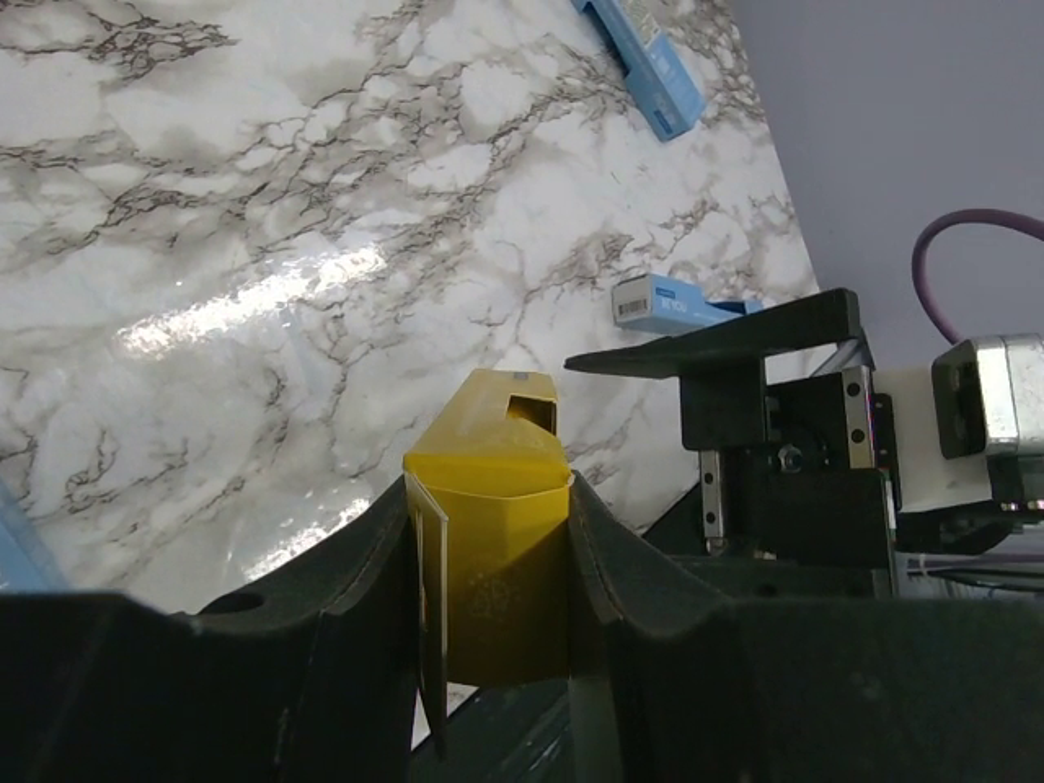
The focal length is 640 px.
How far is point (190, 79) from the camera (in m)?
0.307
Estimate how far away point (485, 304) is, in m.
0.411
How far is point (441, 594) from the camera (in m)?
0.103
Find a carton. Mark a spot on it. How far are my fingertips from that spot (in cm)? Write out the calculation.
Where the fingertips would meet: at (498, 480), depth ≈ 14.9 cm
Carton: at (490, 441), depth ≈ 12.8 cm
Ahead = object depth - fingertip depth = 12.8 - 14.9 = -2.1 cm
Right of the fingertips ≈ -0.1 cm
Down from the fingertips ≈ -1.0 cm
Total distance = √(ahead² + right² + down²) = √((-2.1)² + (-0.1)² + (-1.0)²) = 2.3 cm
